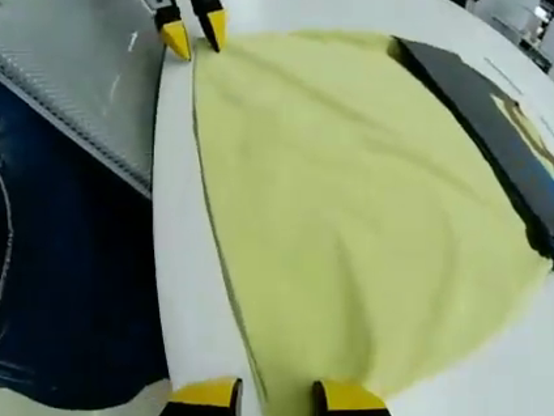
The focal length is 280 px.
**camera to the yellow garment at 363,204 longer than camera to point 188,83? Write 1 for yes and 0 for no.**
0

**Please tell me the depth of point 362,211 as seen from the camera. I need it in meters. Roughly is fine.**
0.16 meters.

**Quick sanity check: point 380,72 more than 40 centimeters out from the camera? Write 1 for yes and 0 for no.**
0

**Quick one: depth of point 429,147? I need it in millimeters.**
194 millimeters.

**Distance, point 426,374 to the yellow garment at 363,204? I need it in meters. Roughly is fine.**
0.10 meters.

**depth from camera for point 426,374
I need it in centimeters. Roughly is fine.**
11 centimeters.

